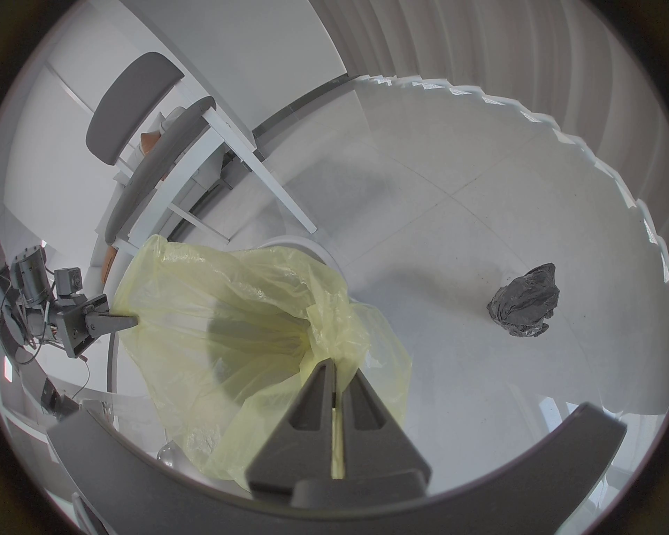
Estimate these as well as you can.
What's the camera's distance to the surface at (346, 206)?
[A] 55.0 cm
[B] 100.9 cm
[A] 55.0 cm
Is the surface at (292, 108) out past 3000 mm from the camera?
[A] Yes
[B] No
[B] No
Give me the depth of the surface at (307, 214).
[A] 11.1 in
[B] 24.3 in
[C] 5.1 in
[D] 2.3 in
[B] 24.3 in
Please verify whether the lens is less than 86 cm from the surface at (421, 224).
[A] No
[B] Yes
[B] Yes
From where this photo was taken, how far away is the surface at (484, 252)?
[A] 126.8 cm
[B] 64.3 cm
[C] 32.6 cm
[C] 32.6 cm
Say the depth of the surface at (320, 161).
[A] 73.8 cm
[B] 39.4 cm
[A] 73.8 cm
